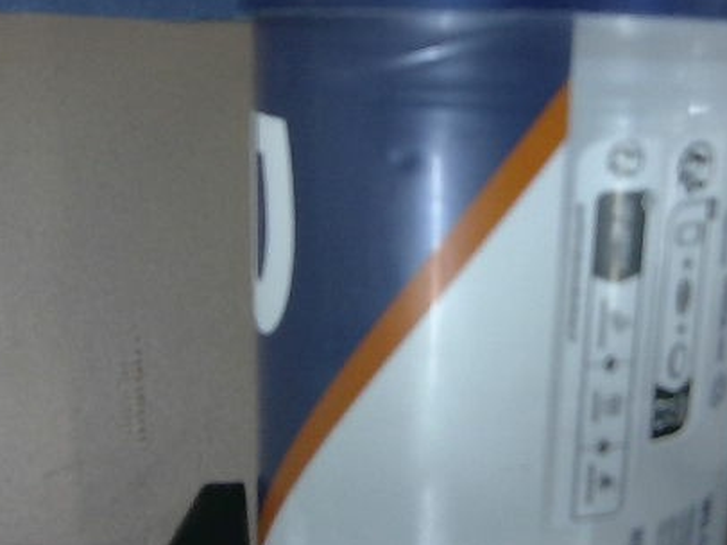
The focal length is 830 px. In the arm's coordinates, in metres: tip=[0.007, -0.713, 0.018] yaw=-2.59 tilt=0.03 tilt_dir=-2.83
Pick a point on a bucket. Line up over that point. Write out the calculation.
Bucket: at (514, 106)
Where the gripper would land: (488, 462)
Gap right in the image ≈ -0.003 m
Gap up in the image ≈ 0.075 m
Image right, in the arm's axes = (cos(yaw), sin(yaw)) = (cos(-2.59), sin(-2.59)) = (-0.852, -0.524)
Image up, in the arm's axes = (-sin(yaw), cos(yaw)) = (0.524, -0.852)
Move = gap right · image right + gap up · image up = -0.003 · (-0.852, -0.524) + 0.075 · (0.524, -0.852) = (0.042, -0.062) m
Goal = tip + move = (0.007, -0.713) + (0.042, -0.062) = (0.049, -0.775) m
Distance to move = √(0.042² + (-0.062)²) = 0.075 m
Lined up to begin with (within 0.02 m)? 0.075 ≥ 0.02, so no
